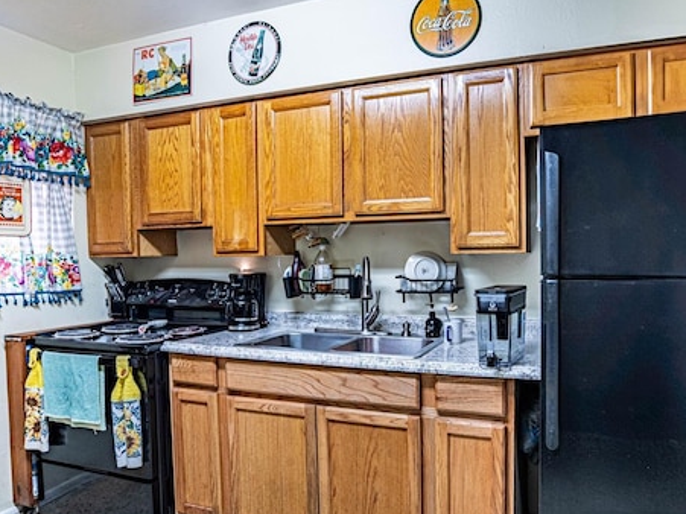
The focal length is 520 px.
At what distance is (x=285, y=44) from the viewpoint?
2509 mm

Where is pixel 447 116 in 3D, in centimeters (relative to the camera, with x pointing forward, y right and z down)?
(218, 45, -59)

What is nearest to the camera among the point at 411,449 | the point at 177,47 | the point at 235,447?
the point at 411,449

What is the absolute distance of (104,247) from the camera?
3.17 meters

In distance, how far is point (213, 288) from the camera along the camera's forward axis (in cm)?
299

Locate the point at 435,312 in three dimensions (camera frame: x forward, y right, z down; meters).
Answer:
(2.50, 0.46, 0.27)

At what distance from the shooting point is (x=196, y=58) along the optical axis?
9.04ft

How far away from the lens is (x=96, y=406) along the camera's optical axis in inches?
98.8

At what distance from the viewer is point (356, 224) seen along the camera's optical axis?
2639mm

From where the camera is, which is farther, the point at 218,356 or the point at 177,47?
the point at 177,47

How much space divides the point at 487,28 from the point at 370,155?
71 centimetres

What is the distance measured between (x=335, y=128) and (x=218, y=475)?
1.66 meters

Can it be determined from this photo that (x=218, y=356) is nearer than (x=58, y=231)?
Yes

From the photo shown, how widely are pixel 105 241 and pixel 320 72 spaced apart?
5.39 ft

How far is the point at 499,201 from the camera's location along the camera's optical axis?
6.82ft

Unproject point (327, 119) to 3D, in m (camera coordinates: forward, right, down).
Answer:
(2.44, -0.06, -0.64)

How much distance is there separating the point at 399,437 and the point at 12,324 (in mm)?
2140

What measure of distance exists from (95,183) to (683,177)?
9.85 feet

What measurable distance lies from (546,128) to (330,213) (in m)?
1.16

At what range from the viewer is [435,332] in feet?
8.02

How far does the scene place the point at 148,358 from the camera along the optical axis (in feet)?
8.05

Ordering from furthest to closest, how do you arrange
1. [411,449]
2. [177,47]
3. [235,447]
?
[177,47]
[235,447]
[411,449]

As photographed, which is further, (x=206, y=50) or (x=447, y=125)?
(x=206, y=50)
